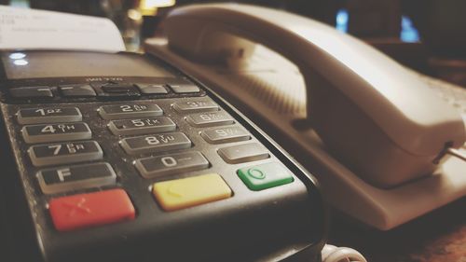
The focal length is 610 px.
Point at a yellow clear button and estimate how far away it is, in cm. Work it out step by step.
Pixel: (190, 191)
Edge pixels: (155, 196), (228, 186)
Span in pixels = sqrt((228 - 155)^2 + (196 - 186)^2) = 74 px
True span ≈ 1.5 cm
Distance = focal length * true span / span in pixels = 610 * 1.5 / 74 = 12.4 cm
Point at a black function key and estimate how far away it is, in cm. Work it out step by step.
Pixel: (75, 177)
Edge pixels: (39, 182), (115, 173)
Span in pixels = sqrt((115 - 39)^2 + (182 - 173)^2) = 77 px
True span ≈ 1.5 cm
Distance = focal length * true span / span in pixels = 610 * 1.5 / 77 = 11.9 cm
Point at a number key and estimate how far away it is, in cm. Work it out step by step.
Pixel: (171, 164)
Edge pixels: (136, 168), (207, 160)
Span in pixels = sqrt((207 - 136)^2 + (168 - 160)^2) = 71 px
True span ≈ 1.5 cm
Distance = focal length * true span / span in pixels = 610 * 1.5 / 71 = 12.9 cm
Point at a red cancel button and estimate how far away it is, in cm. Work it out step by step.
Pixel: (90, 210)
Edge pixels: (50, 214), (131, 204)
Span in pixels = sqrt((131 - 50)^2 + (214 - 204)^2) = 82 px
True span ≈ 1.5 cm
Distance = focal length * true span / span in pixels = 610 * 1.5 / 82 = 11.2 cm
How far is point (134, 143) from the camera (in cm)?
13.5
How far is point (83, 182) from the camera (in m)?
0.12
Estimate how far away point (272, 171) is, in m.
0.14
